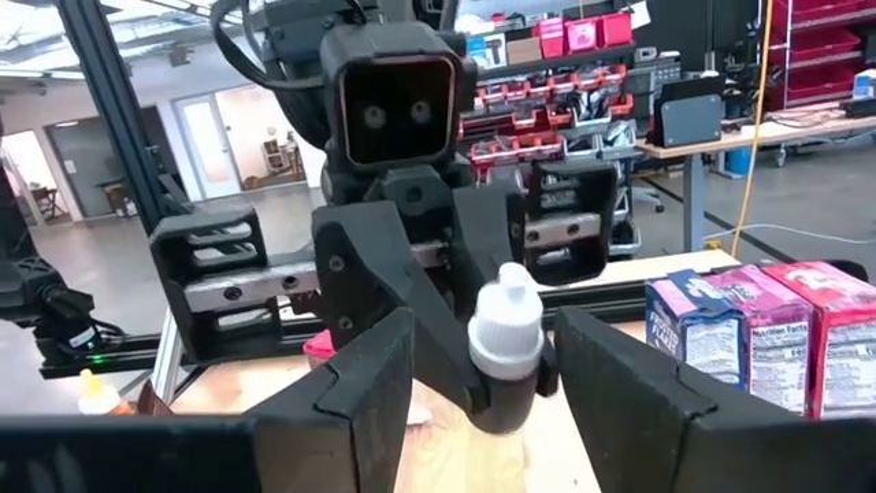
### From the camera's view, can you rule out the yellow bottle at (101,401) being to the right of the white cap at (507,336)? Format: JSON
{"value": "yes"}

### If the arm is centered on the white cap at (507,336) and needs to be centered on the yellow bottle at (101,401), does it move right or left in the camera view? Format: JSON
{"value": "left"}

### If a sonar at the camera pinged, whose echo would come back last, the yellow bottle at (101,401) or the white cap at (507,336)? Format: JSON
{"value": "the yellow bottle"}

